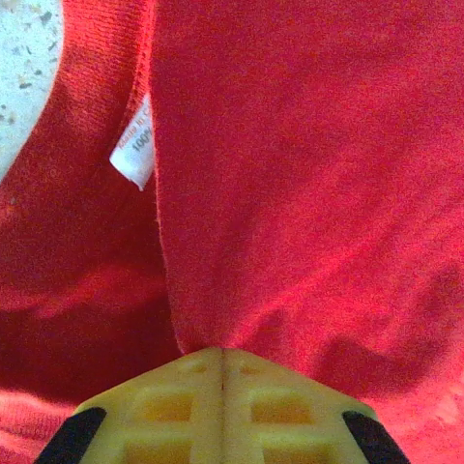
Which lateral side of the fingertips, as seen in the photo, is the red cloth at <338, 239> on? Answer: right
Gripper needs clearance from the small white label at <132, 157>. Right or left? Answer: right
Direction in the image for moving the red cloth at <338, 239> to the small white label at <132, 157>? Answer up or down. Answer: up
